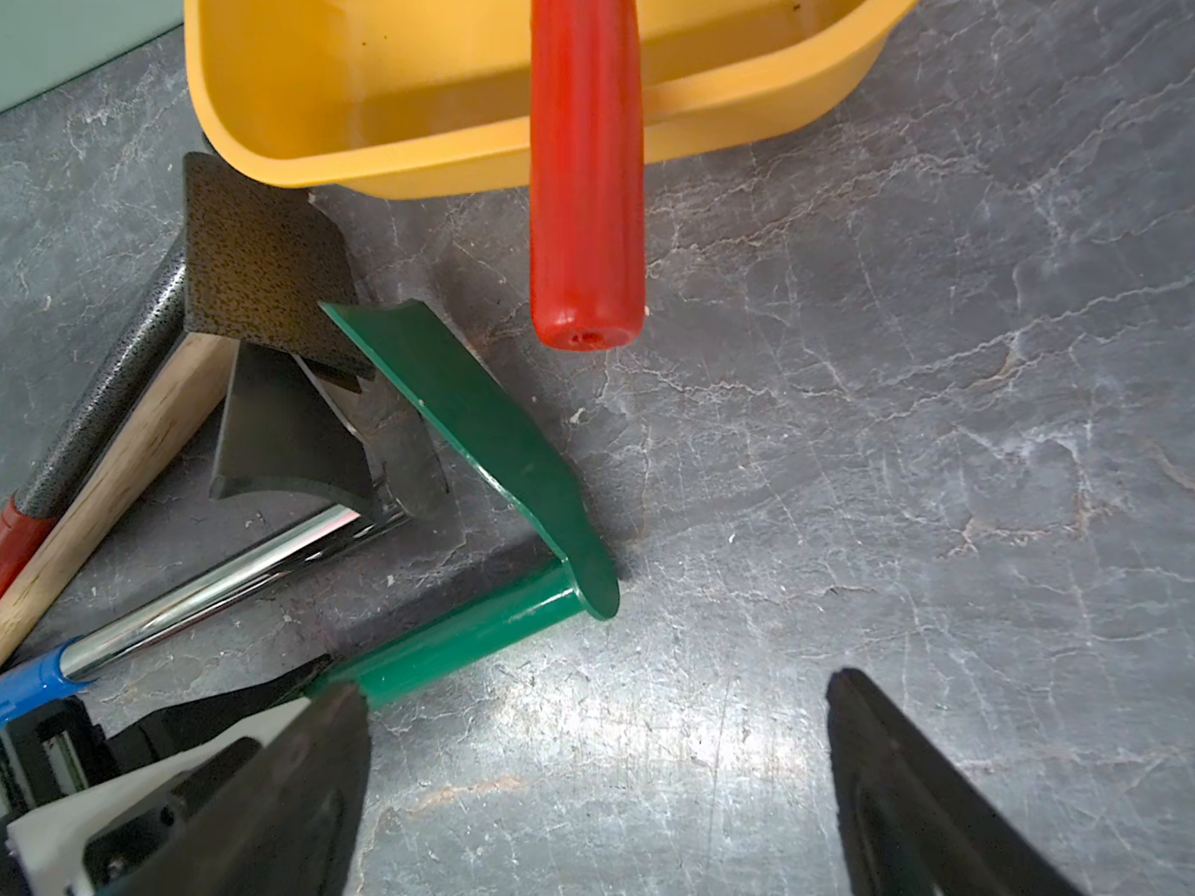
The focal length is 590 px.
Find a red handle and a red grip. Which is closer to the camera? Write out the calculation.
Red handle: at (584, 30), depth ≈ 13.2 cm
Red grip: at (16, 535), depth ≈ 32.0 cm
Comparison: 13.2 < 32.0
Closer to the camera: red handle
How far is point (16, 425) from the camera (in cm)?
35.9
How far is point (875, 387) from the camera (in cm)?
20.0
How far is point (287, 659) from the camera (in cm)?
28.4
